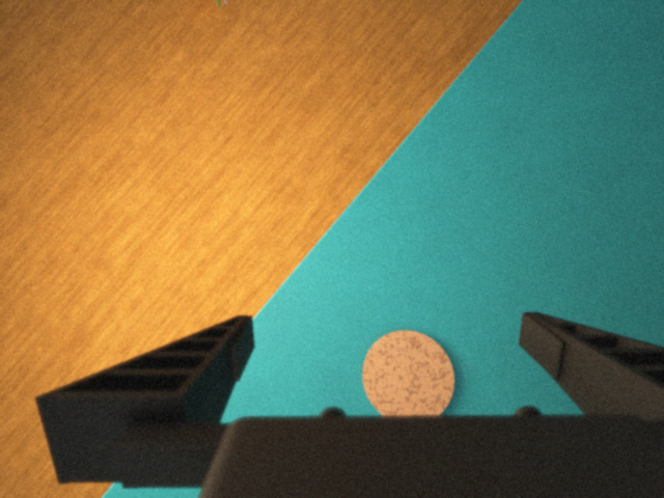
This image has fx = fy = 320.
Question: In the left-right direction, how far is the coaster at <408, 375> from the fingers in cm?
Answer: To line the gripper up with the coaster at <408, 375>, it needs to move 5.3 cm to the right.

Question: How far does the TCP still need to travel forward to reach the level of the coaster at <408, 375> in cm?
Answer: Counting only the direction the gripper points, the coaster at <408, 375> is ahead of the jaw tips by 17.6 cm.

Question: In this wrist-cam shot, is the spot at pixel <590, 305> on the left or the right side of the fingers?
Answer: To center on the spot at pixel <590, 305>, the arm must translate right.

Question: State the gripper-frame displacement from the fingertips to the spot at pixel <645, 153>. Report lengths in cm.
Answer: Using the gripper's own axes, the move from the fingertips to the spot at pixel <645, 153> is 28.8 cm to the right, 6.8 cm up and 23.8 cm forward.

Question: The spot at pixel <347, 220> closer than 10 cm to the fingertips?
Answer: No.

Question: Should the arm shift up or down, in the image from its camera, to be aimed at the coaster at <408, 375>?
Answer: For the jaws to point directly at the coaster at <408, 375>, the camera frame direction is down.

